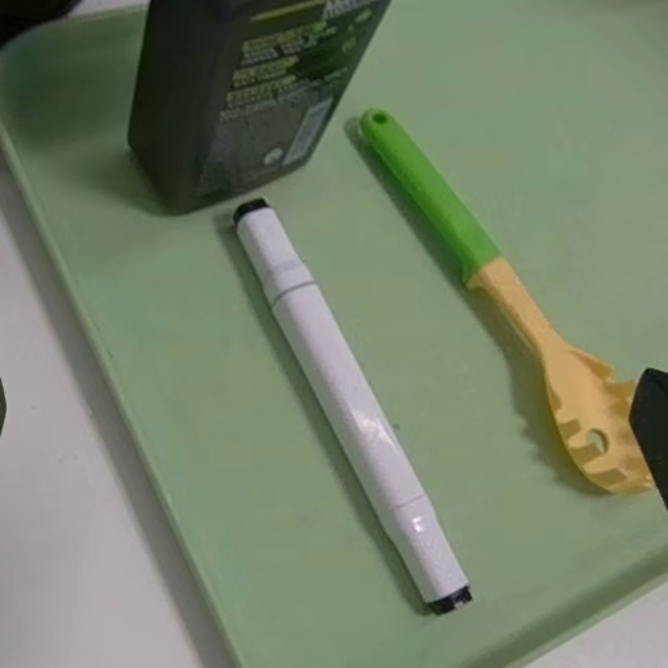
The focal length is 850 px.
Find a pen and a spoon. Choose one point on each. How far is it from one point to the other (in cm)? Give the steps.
Pen: pixel (350, 401), depth ≈ 27.9 cm
Spoon: pixel (501, 295), depth ≈ 30.9 cm
Difference across the image ≈ 7.1 cm
Depth difference = 30.9 − 27.9 = 3.0 cm
Distance = √(difference across the image² + depth difference²) = √(7.1² + 3.0²) = 7.7 cm
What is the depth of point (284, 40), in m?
0.231
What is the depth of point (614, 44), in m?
0.392
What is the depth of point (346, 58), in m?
0.261
